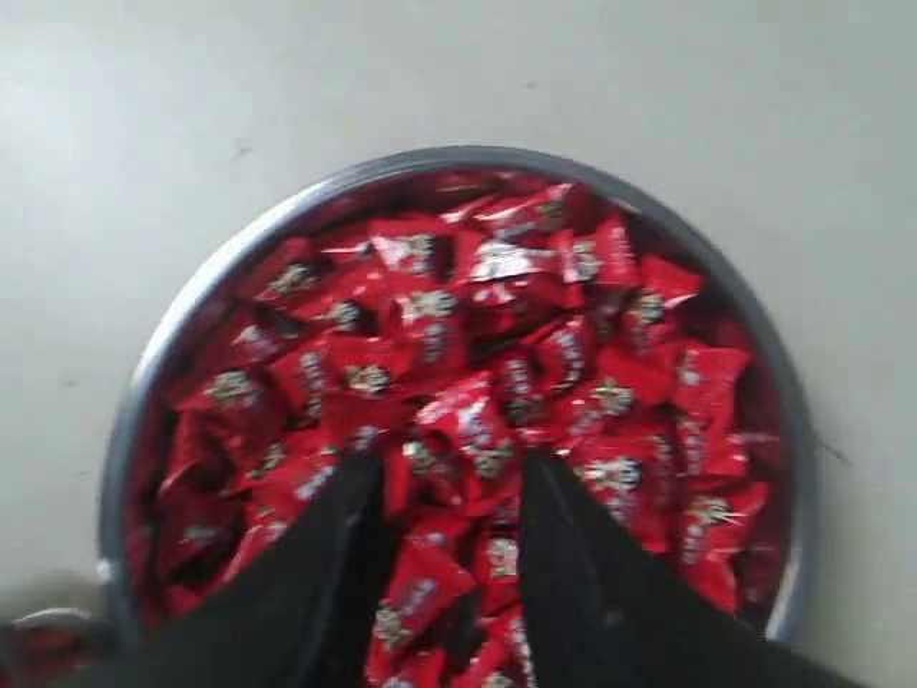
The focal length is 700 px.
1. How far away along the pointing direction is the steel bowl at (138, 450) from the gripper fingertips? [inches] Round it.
Approximately 4 in.
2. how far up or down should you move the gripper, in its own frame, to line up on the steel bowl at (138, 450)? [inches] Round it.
Down by 2 in.
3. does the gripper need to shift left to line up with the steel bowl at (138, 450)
Yes.
